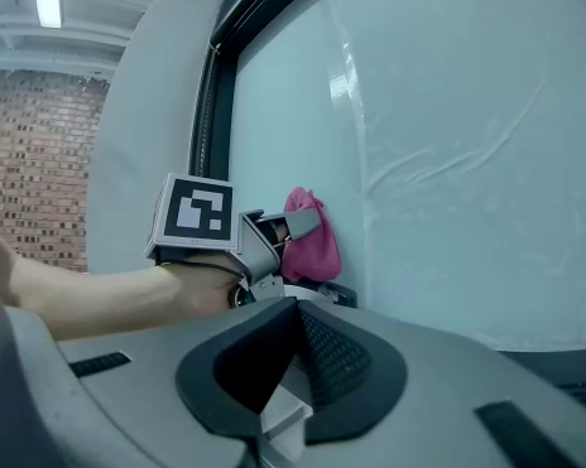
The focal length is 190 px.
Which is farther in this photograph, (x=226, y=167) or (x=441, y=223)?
(x=226, y=167)

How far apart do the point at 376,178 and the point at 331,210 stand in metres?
0.08

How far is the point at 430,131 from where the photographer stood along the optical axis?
16.7cm

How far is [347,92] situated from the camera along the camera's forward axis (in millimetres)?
233

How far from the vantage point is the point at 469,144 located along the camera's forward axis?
140mm

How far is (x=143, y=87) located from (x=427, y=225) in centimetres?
75.0

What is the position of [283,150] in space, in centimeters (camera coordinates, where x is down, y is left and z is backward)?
(-16.0, 1.9, -34.3)

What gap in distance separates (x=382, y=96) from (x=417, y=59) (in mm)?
70

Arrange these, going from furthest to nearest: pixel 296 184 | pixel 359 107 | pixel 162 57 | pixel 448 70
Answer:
pixel 162 57
pixel 296 184
pixel 359 107
pixel 448 70

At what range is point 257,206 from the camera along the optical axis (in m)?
0.41

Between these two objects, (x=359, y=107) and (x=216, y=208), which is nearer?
(x=216, y=208)

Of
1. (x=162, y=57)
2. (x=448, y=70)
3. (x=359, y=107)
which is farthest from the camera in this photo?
(x=162, y=57)

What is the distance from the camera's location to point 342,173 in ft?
0.84

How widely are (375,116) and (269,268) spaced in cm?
23.0

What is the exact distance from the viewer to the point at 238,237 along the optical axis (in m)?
0.16

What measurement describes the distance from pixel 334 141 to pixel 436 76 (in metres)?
0.17

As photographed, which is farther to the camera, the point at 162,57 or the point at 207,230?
the point at 162,57

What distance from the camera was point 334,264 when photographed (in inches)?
9.55

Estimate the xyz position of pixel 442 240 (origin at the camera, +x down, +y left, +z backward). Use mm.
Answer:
(12, -160, -174)

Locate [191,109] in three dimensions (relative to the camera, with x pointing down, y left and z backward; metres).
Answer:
(-0.387, 0.330, -0.485)

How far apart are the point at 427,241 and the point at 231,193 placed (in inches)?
8.26

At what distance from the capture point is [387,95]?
0.19 m

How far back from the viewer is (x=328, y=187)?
0.28 meters
